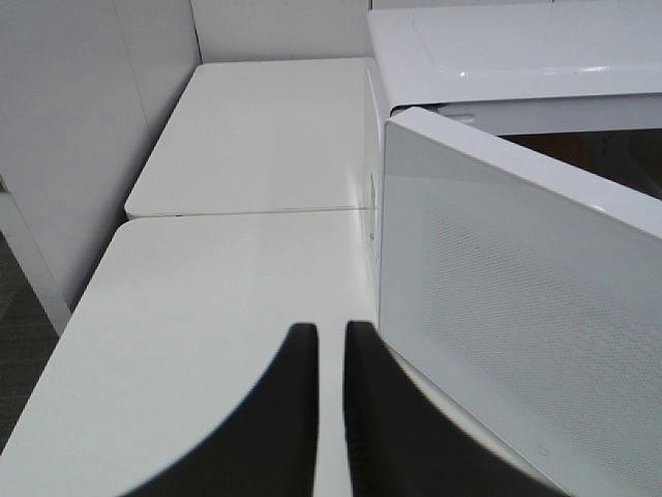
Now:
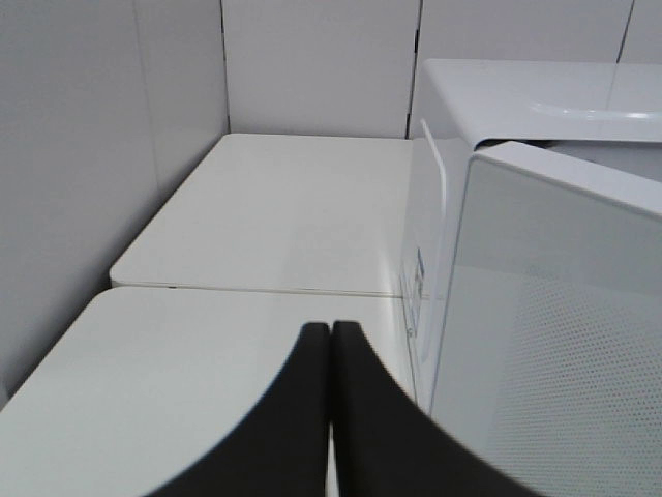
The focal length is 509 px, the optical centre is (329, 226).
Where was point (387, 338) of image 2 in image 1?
[356, 241]
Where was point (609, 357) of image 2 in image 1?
[474, 247]
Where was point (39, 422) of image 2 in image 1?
[98, 328]
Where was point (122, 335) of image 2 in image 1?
[146, 258]
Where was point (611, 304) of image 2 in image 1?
[472, 216]
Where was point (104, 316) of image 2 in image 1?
[127, 244]
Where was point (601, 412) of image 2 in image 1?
[473, 280]
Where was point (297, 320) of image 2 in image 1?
[284, 234]
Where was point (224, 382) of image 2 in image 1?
[233, 286]
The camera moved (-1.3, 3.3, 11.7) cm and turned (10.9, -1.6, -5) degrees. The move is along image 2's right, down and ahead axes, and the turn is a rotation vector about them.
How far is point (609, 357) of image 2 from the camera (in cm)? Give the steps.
Same point in image 1: (474, 247)
Lens distortion: small
Corrected for the turn = (474, 247) rotated by (-10.9, 1.6, 5) degrees = (487, 360)
Parallax in x = 487 - 609 = -122 px
Pixels from centre = 487 - 329 = 158 px
Depth = (focal length * move right - pixels from centre * move ahead) / parallax = (509 * (-1.3) - 158 * 11.7) / (-122) = (-661.7 - 1848.6) / (-122) = -2510.3 / (-122) = 20.6 cm
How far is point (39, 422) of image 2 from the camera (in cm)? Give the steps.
Same point in image 1: (98, 328)
Lens distortion: small
Corrected for the turn = (98, 328) rotated by (-10.9, 1.6, 5) degrees = (90, 410)
Parallax in x = 90 - 39 = 51 px
Pixels from centre = 90 - 329 = -239 px
Depth = (focal length * move right - pixels from centre * move ahead) / parallax = (509 * (-1.3) - (-239) * 11.7) / 51 = (-661.7 - (-2796.3)) / 51 = 2134.6 / 51 = 41.9 cm
